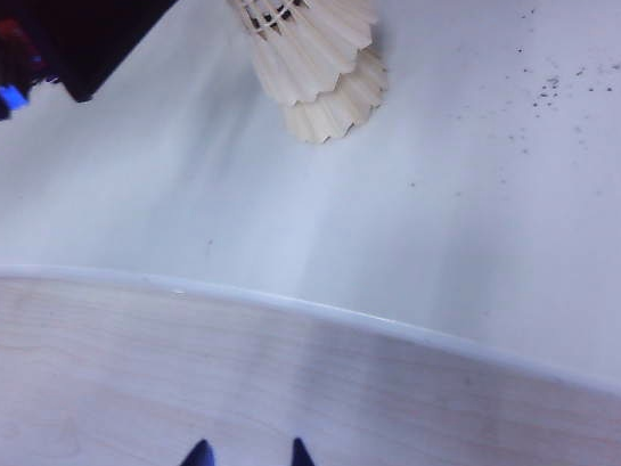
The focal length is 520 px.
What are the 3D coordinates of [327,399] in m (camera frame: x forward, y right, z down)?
(0.261, 0.009, 0.084)

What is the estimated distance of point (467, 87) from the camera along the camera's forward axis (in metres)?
0.239

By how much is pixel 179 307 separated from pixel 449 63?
0.729ft

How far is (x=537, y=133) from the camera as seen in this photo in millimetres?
210

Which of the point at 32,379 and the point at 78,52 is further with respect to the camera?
the point at 32,379

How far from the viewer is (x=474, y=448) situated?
0.716 ft

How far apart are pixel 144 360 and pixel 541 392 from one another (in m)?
0.237

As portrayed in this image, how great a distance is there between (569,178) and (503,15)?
3.96 inches

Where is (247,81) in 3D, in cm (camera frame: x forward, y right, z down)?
(33.0, -4.0, -9.6)

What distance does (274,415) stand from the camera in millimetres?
271

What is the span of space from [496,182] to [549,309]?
0.057 meters

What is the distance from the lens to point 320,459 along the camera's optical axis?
0.812 ft

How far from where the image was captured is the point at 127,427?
315mm

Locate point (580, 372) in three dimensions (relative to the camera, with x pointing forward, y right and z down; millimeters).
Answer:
(161, 83, 43)

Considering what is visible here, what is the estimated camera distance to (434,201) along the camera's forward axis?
21.8cm

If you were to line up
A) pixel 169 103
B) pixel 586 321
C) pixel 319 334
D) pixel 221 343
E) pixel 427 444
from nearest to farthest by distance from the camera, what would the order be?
1. pixel 586 321
2. pixel 427 444
3. pixel 319 334
4. pixel 221 343
5. pixel 169 103

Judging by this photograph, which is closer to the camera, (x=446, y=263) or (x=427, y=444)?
(x=446, y=263)

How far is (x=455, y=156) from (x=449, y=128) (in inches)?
0.66

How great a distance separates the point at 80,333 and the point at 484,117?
314mm

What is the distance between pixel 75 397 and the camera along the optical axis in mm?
349

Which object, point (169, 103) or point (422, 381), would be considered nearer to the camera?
point (422, 381)

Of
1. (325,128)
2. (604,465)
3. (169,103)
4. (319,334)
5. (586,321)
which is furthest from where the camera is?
(169,103)

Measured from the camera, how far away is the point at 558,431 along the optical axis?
0.207 meters
